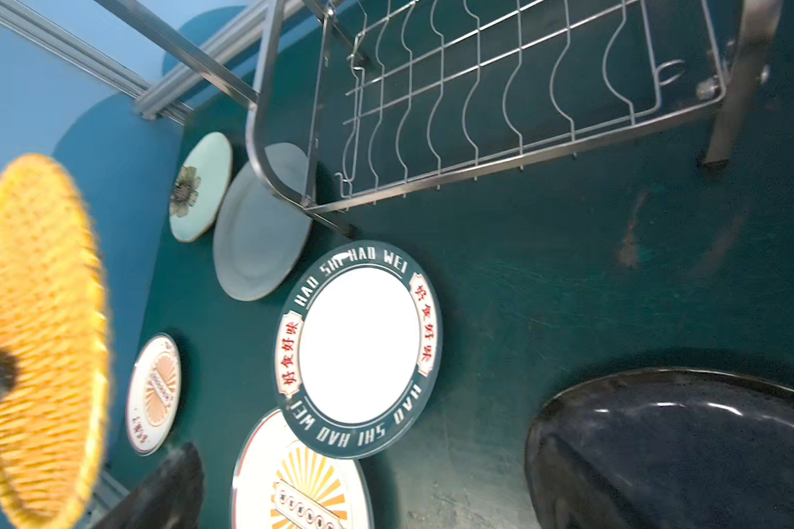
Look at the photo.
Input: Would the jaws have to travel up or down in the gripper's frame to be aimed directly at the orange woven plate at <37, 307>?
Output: down
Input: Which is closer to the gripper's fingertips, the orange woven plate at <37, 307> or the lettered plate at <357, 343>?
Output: the orange woven plate
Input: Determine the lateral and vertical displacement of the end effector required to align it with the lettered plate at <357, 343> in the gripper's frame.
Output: right by 0.003 m; down by 0.147 m
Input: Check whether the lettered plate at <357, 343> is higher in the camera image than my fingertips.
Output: yes
